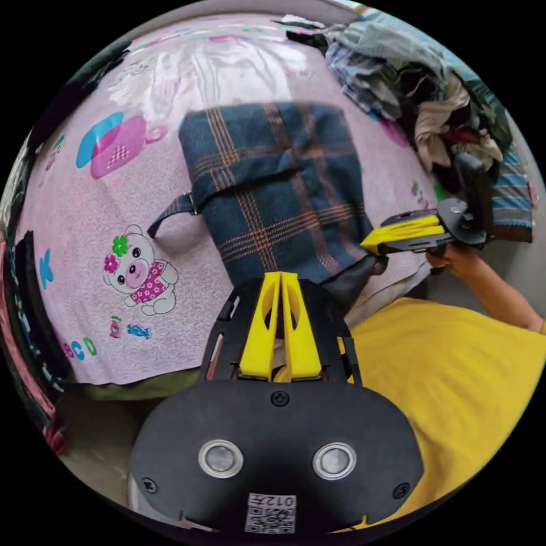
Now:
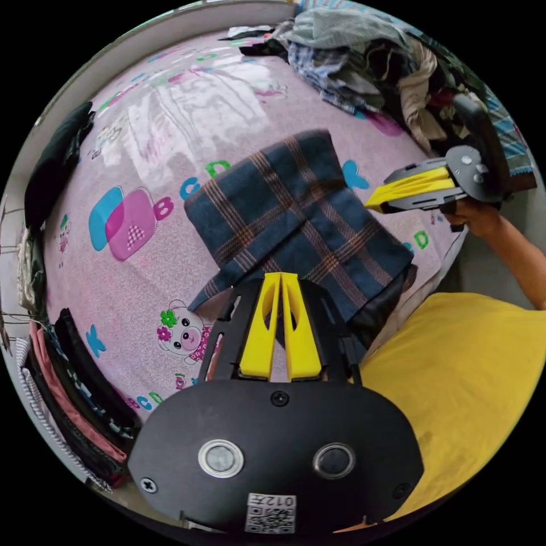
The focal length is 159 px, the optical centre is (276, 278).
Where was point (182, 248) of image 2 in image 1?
[159, 172]
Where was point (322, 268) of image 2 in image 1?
[301, 221]
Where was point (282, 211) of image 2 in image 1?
[275, 151]
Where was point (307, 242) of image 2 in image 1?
[291, 190]
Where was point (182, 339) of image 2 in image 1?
[128, 273]
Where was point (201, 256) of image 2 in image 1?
[176, 183]
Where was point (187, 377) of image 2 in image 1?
[124, 323]
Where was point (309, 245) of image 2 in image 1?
[292, 193]
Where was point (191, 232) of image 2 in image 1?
[174, 159]
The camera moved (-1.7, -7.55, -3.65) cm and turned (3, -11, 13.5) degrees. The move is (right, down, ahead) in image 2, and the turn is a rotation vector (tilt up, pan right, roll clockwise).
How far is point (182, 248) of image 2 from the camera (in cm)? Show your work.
In image 1: (159, 172)
Lens distortion: too large to triangulate
Depth: about 30.5 cm
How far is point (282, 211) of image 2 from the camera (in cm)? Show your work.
In image 1: (275, 151)
Lens distortion: too large to triangulate
Depth: about 25.8 cm
